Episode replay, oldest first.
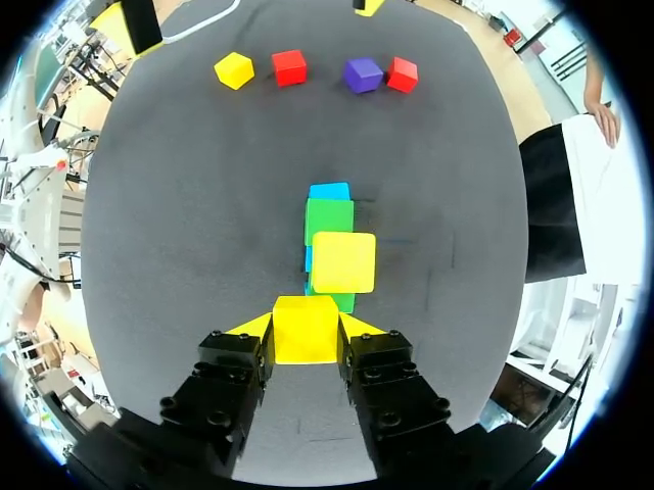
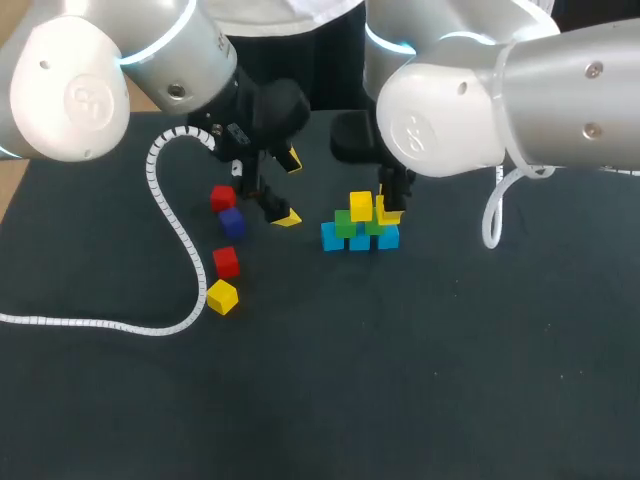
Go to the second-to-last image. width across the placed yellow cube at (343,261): 31 millimetres.
